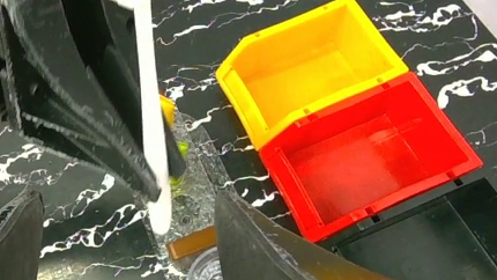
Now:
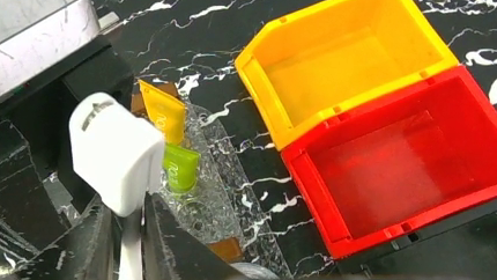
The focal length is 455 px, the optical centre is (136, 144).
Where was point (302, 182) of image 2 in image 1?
[278, 177]
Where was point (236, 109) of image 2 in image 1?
[217, 116]
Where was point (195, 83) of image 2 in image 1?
[180, 94]
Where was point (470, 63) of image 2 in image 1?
[421, 73]
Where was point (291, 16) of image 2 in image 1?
[264, 32]
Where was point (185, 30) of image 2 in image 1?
[170, 47]
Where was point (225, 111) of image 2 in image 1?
[208, 118]
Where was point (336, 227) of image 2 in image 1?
[310, 215]
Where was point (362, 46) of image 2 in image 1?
[327, 60]
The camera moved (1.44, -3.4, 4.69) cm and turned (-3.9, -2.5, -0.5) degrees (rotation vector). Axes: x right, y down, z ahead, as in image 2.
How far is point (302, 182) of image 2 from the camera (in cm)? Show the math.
Match in image 1: (278, 177)
Lens distortion: small
Without the rotation = (278, 177) rotated by (3.9, 2.5, 0.5) degrees = (300, 148)
Parallax in y = 148 − 182 = -34 px
Pixels from centre = 148 − 144 = 4 px
Depth = (focal length × move down − pixels from centre × move ahead) / parallax = (455 × (-3.4) − 4 × 4.69) / (-34) = (-1547 − 18.76) / (-34) = -1565.76 / (-34) = 46.1 cm
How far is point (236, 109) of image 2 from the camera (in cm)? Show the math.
Match in image 1: (217, 116)
Lens distortion: small
Without the rotation = (217, 116) rotated by (3.9, 2.5, 0.5) degrees = (239, 85)
Parallax in y = 85 − 109 = -24 px
Pixels from centre = 85 − 144 = -59 px
Depth = (focal length × move down − pixels from centre × move ahead) / parallax = (455 × (-3.4) − (-59) × 4.69) / (-24) = (-1547 − (-276.71)) / (-24) = -1270.29 / (-24) = 52.9 cm
